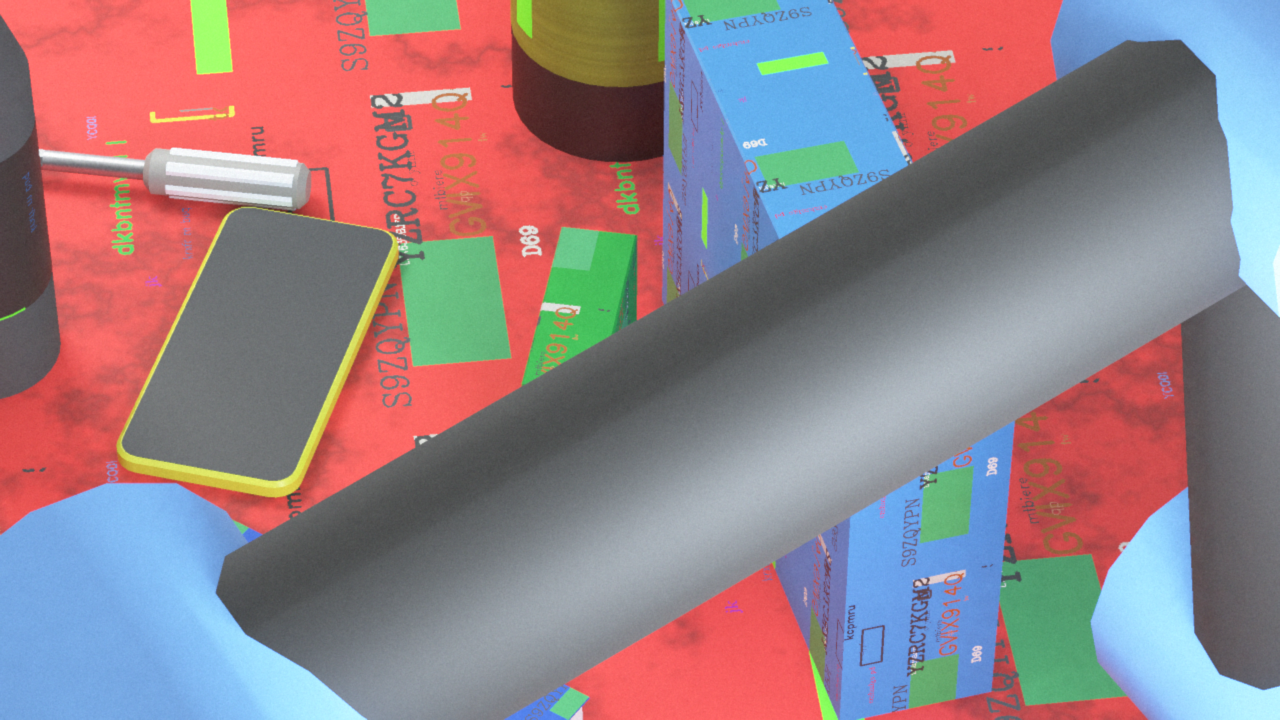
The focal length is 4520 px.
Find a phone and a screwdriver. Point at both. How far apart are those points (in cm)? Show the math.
Phone: at (259, 352), depth ≈ 174.1 cm
Screwdriver: at (199, 175), depth ≈ 180.3 cm
Gap across the image ≈ 7.6 cm
Depth gap = 180.3 - 174.1 = 6.2 cm
Straight-line distance = √(gap across the image² + depth gap²) = √(7.6² + 6.2²) = 9.8 cm
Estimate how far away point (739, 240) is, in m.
1.626
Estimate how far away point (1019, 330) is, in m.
1.135
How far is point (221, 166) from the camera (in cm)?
180.4
